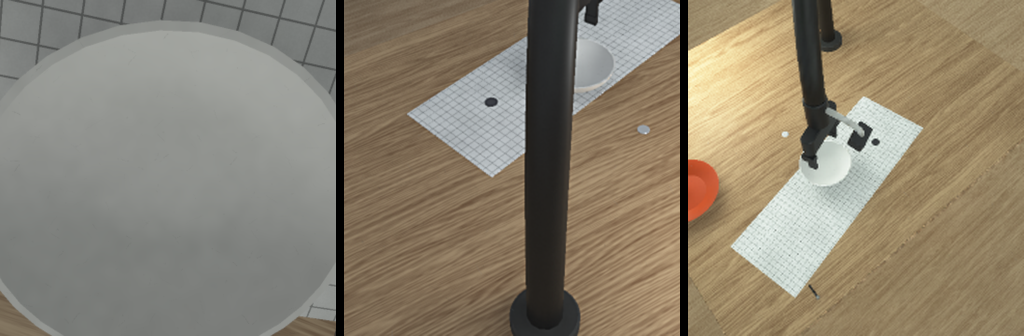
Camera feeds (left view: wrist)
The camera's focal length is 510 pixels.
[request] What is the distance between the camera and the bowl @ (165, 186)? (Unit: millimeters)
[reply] ~211 millimeters
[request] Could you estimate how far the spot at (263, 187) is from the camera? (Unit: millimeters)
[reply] ~211 millimeters
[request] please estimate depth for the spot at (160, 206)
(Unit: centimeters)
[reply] ~21.5 centimeters
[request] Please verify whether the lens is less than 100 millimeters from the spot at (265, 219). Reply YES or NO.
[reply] NO
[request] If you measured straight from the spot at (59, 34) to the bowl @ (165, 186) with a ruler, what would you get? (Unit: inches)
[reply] ~2.9 inches
